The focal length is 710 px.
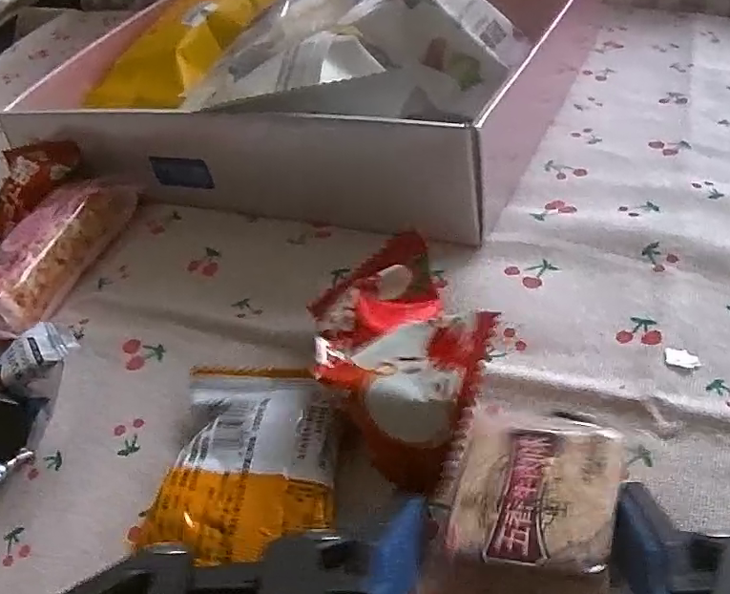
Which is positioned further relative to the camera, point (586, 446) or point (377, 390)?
point (377, 390)

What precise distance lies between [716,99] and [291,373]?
23.6 centimetres

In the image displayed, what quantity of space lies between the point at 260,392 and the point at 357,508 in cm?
4.3

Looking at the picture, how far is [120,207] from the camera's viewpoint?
0.290 m

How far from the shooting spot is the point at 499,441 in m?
0.142

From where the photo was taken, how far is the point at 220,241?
27.1cm

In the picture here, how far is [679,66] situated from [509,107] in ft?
0.499

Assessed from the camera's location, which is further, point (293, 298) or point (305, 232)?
point (305, 232)

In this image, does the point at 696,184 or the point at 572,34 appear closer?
the point at 696,184

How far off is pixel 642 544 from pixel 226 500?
0.105 metres

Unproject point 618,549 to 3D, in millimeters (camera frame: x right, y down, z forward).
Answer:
(45, 46, 117)

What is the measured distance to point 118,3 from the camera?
57.2 cm

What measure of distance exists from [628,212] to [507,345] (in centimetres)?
7.7

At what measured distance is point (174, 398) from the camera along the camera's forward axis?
0.215 metres

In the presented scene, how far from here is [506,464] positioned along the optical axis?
5.26 inches

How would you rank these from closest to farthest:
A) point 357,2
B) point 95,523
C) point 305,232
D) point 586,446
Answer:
point 586,446 < point 95,523 < point 305,232 < point 357,2

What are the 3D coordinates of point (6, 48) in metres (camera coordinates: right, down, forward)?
(-0.348, -0.230, 0.582)

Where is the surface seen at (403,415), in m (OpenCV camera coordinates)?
(0.008, 0.027, 0.159)

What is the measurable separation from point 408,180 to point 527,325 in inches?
2.51

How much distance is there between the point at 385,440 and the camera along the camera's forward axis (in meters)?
0.162

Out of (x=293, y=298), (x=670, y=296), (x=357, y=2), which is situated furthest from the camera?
(x=357, y=2)

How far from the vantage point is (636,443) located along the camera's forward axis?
0.172m

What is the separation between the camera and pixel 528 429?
145mm
